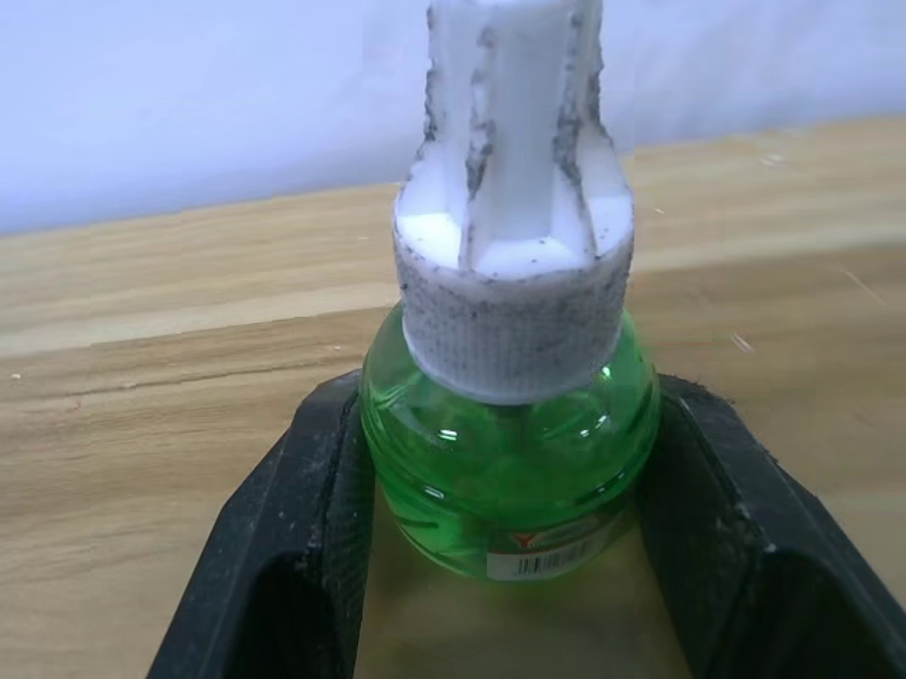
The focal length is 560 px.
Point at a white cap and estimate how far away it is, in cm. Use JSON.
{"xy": [532, 303], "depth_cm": 5.3}
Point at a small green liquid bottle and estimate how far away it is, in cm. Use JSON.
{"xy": [511, 494], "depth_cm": 6.7}
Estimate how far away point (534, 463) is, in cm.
6.6
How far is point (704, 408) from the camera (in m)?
0.07
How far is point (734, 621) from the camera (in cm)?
6.1
